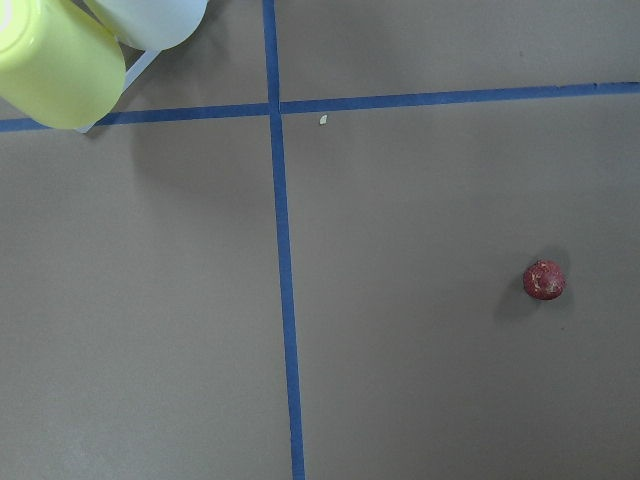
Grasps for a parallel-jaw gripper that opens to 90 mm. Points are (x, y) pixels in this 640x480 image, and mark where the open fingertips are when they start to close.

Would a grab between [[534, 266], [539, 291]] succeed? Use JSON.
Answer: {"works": false, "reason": "too_narrow"}

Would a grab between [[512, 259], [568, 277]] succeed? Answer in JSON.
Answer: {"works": true}

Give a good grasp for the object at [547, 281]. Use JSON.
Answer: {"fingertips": [[532, 311], [542, 247]]}

